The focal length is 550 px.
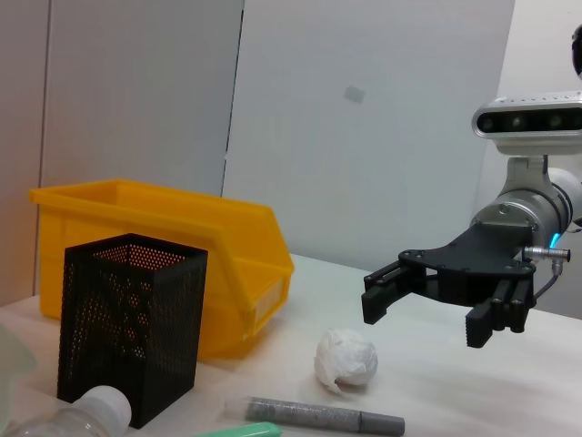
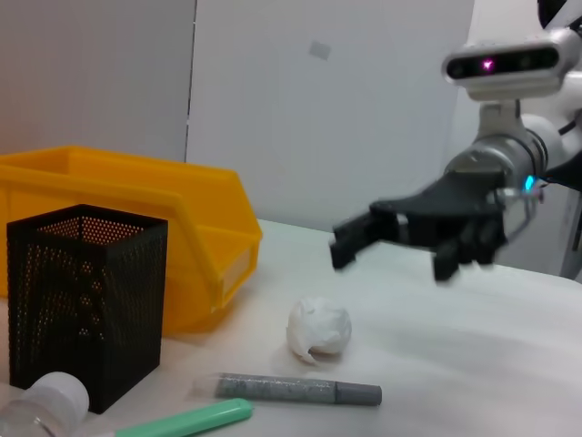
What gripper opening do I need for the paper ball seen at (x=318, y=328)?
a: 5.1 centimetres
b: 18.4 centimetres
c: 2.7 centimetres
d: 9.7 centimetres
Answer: a
